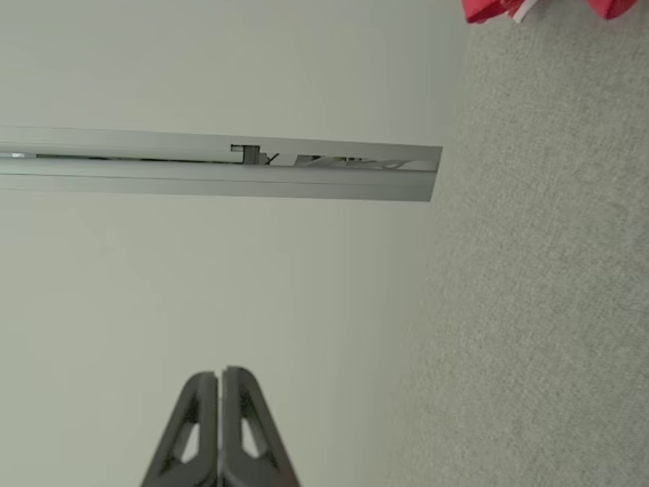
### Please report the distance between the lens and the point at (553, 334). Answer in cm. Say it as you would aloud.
Twenty-five centimetres

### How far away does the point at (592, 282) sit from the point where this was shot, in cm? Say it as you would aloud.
Twenty-three centimetres

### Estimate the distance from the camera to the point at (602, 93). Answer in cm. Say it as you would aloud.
Twenty-three centimetres

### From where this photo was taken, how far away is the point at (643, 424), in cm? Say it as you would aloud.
Twenty centimetres

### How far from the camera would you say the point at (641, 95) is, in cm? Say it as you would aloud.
Twenty-one centimetres

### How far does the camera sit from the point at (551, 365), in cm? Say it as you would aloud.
Twenty-five centimetres

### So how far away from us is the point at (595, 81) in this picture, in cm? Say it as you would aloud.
Twenty-four centimetres

